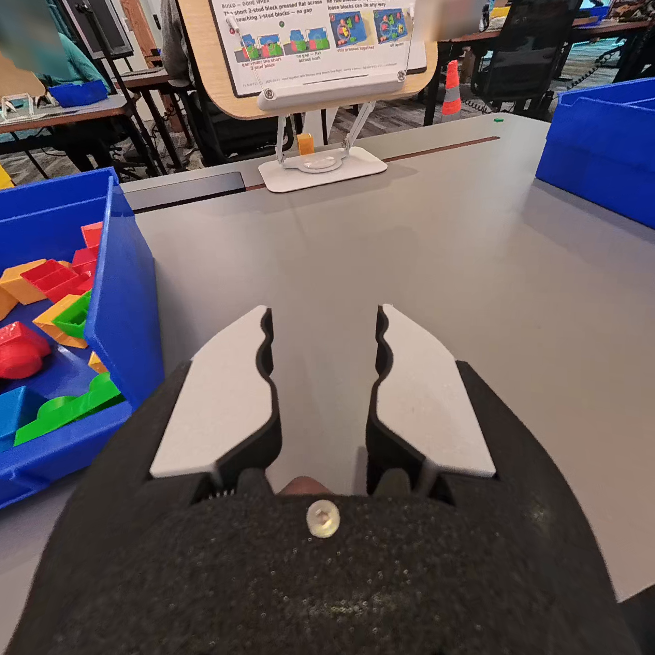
The straight-line distance between pixel x=238, y=121 and the table at pixel x=390, y=255 is one hundred seventy-one centimetres.
The distance from the camera to the table at pixel x=390, y=255 is thirty-two centimetres.
The camera depth at pixel x=445, y=472 is six centimetres.
The Euclidean distance from pixel x=445, y=472 to pixel x=370, y=149 measures sixty-seven centimetres.
